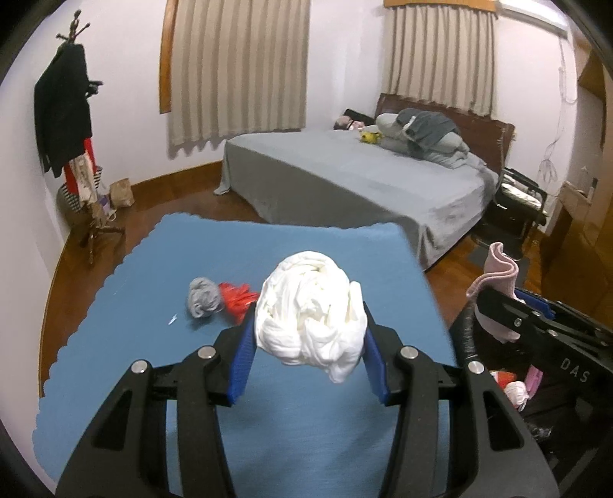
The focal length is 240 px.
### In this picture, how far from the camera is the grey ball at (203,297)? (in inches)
It's 11.1 in away.

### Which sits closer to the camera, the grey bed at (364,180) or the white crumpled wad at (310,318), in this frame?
That would be the white crumpled wad.

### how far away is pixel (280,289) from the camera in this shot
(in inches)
Roughly 4.1 in.

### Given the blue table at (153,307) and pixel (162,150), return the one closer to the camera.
That's the blue table at (153,307).

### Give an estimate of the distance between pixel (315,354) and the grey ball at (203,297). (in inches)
It comes to 9.6 in.

